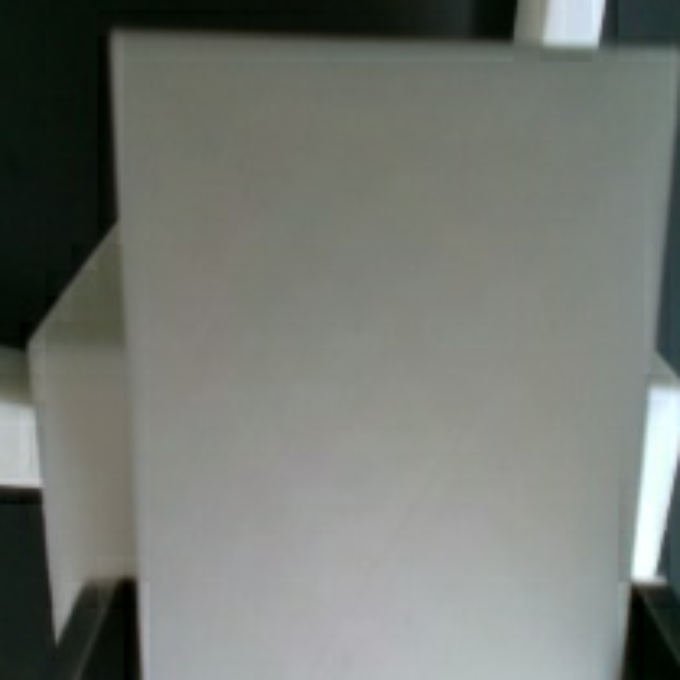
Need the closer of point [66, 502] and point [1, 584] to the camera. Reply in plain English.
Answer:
The closer one is point [66, 502].
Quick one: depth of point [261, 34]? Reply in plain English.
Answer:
I'd estimate 21.2 cm.
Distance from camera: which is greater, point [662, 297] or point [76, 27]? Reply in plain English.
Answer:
Point [662, 297] is further away.
